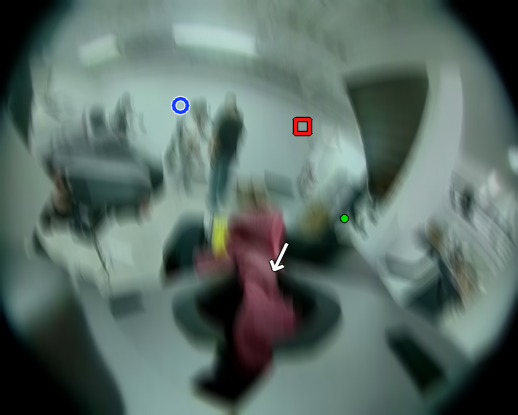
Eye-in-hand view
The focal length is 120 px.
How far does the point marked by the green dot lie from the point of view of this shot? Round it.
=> about 6 feet
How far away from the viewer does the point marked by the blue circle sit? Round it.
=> about 7 feet
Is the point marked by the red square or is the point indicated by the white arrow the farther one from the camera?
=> the point marked by the red square
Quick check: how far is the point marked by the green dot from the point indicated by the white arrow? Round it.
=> about 8 feet
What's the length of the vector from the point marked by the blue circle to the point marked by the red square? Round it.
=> about 10 feet
